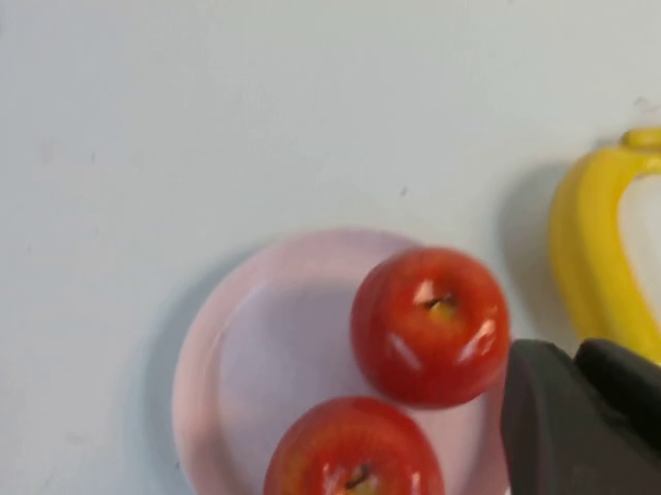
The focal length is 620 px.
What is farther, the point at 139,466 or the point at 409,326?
the point at 139,466

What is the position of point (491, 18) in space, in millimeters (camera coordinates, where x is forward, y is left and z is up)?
(473, -124, 179)

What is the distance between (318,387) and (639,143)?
258mm

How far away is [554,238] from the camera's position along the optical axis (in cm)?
37.1

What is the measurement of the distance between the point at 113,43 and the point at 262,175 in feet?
0.53

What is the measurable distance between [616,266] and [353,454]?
179mm

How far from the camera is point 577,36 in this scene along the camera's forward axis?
1.514 feet

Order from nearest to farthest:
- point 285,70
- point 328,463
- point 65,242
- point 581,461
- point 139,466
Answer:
point 581,461
point 328,463
point 139,466
point 65,242
point 285,70

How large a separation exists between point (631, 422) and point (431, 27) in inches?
17.02

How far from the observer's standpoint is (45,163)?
0.42 metres

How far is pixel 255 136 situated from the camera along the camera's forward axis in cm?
42.7

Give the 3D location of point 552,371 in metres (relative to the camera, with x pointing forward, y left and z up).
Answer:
(0.096, -0.034, -0.018)

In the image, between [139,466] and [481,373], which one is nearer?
[481,373]

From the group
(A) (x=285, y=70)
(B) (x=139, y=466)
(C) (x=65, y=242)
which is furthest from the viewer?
(A) (x=285, y=70)

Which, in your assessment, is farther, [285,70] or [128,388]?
[285,70]

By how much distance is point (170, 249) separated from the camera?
1.288ft

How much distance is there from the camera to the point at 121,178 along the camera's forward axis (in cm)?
41.4

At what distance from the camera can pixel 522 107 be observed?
43.6 cm

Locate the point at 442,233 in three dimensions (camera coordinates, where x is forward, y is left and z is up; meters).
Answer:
(0.394, -0.073, 0.014)

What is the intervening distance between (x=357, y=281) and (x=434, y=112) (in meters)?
0.14

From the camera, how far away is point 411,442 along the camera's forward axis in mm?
267

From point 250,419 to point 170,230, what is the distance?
0.13 meters

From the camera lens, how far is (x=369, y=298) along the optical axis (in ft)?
1.01
